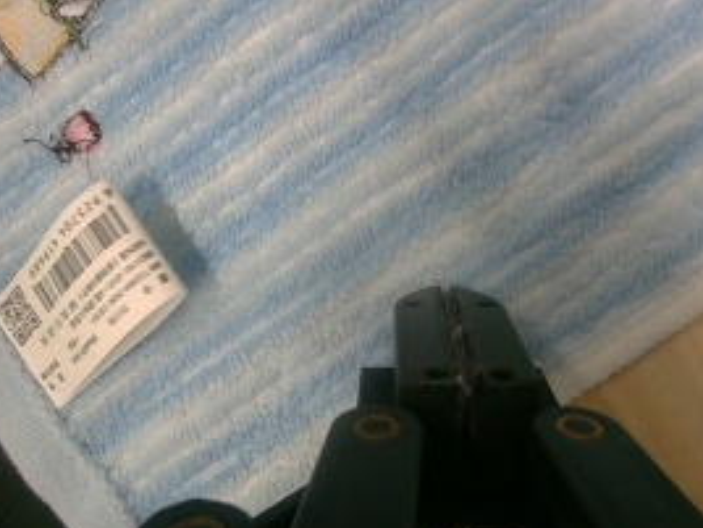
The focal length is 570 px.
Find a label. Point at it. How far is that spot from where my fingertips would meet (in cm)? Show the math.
Where the fingertips would meet: pixel (432, 345), depth ≈ 11.2 cm
Label: pixel (87, 285), depth ≈ 13.5 cm
Ahead = object depth - fingertip depth = 13.5 - 11.2 = 2.3 cm
Right of the fingertips ≈ -8.0 cm
Down from the fingertips ≈ -1.3 cm
Straight-line distance = √(ahead² + right² + down²) = √(2.3² + (-8.0)² + (-1.3)²) = 8.4 cm
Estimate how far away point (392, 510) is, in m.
0.059
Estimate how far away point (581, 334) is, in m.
0.132
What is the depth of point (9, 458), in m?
0.153
